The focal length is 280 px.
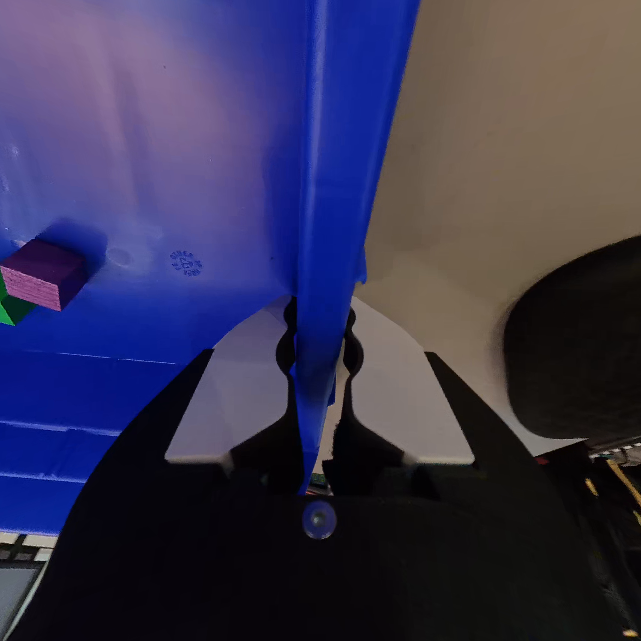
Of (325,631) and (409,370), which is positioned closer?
(325,631)

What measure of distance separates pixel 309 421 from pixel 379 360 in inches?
2.78

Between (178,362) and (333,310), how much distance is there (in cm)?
14.7

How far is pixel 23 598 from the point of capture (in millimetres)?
1027

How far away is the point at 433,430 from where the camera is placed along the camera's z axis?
6.8 cm

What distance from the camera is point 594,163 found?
96mm

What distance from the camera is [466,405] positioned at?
0.074 meters

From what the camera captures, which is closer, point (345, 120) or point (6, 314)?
point (345, 120)

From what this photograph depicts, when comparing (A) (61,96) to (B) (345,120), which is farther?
(A) (61,96)

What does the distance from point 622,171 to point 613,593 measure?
5.120 feet

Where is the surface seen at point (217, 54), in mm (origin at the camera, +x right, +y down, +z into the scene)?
(-30, -79, 85)

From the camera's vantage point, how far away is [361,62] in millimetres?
51

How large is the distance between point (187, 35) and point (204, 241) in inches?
2.66

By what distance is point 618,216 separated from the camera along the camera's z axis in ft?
0.356

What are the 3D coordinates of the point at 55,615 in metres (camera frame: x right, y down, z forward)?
(-0.039, 0.043, 0.041)

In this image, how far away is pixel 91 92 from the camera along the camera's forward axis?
0.312ft

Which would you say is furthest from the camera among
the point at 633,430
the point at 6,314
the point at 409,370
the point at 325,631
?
the point at 633,430

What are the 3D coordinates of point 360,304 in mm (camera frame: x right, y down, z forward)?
(17, -6, 117)

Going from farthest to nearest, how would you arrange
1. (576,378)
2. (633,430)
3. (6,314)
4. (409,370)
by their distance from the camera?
1. (633,430)
2. (576,378)
3. (6,314)
4. (409,370)

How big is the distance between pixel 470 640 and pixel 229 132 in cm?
13.4

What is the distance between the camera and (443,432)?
0.067 meters

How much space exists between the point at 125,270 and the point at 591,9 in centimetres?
18.7

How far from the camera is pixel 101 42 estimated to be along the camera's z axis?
8.6 centimetres
